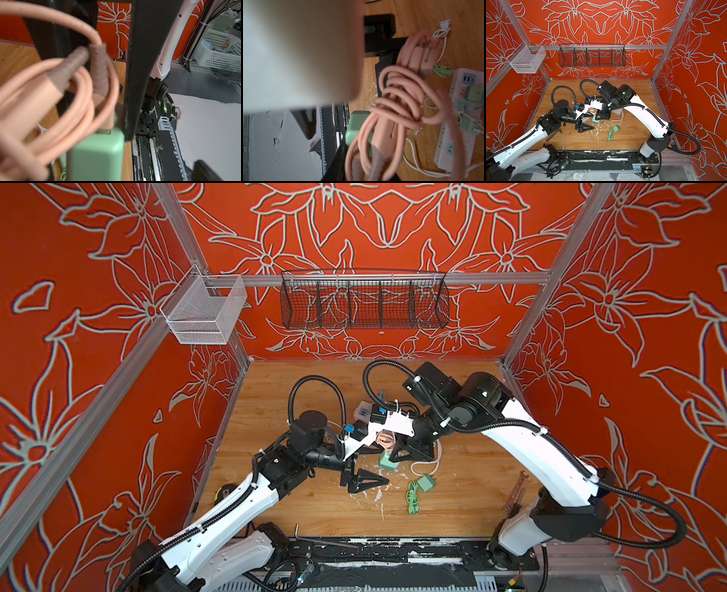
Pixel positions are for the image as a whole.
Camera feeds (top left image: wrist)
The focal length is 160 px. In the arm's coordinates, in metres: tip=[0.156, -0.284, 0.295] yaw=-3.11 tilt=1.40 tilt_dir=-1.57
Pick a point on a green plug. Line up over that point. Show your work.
Green plug: at (95, 172)
Spot straight below the gripper: (121, 170)
Offset right in the picture: about -0.014 m
Offset up in the picture: about -0.011 m
Picture right, in the arm's axes = (cos(yaw), sin(yaw)) = (cos(-3.11), sin(-3.11)) = (-1.000, -0.032)
Picture up, in the arm's axes = (-sin(yaw), cos(yaw)) = (0.032, -1.000)
Move = offset right * picture right + offset up * picture up = -0.014 * (-1.000, -0.032) + (-0.011) * (0.032, -1.000) = (0.014, 0.011) m
Goal = tip + move = (0.156, -0.284) + (0.014, 0.011) = (0.170, -0.273) m
Length of the move = sqrt(0.014^2 + 0.011^2) = 0.018 m
Already lined up (within 0.02 m)? 0.018 < 0.02, so yes
